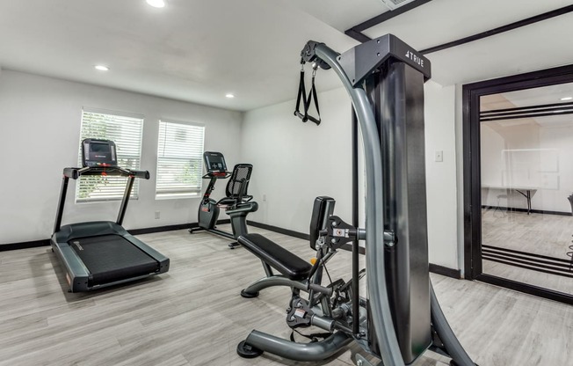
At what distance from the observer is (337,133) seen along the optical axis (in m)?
3.95

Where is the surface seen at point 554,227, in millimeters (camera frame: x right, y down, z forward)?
(2494, 414, 2496)

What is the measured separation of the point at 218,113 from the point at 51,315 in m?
4.18

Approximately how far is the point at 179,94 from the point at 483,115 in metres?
4.21

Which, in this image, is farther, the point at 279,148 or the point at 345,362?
the point at 279,148

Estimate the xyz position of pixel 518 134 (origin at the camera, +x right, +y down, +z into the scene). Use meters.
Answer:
(2.28, -0.48, 2.64)

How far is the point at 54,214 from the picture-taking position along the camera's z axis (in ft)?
12.4

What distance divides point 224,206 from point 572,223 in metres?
3.96

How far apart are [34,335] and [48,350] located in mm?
254

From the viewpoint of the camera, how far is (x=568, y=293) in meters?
2.31

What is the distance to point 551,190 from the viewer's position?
249cm

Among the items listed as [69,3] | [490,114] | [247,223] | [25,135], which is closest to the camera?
[69,3]

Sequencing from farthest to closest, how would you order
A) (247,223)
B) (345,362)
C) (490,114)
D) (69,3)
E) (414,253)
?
1. (247,223)
2. (490,114)
3. (69,3)
4. (345,362)
5. (414,253)

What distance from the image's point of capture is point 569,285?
239cm

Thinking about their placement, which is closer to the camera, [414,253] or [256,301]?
[414,253]

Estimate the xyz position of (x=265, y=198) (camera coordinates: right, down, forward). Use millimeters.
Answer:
(-401, 298, 5195)

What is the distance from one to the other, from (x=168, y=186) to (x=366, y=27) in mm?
4185

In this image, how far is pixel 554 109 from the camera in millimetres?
2443

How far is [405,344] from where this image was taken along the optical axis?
1.18 m

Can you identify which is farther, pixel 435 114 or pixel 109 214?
pixel 109 214

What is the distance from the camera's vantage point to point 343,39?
2.43m

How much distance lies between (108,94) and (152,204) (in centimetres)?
185

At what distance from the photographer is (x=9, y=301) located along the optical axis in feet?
7.03
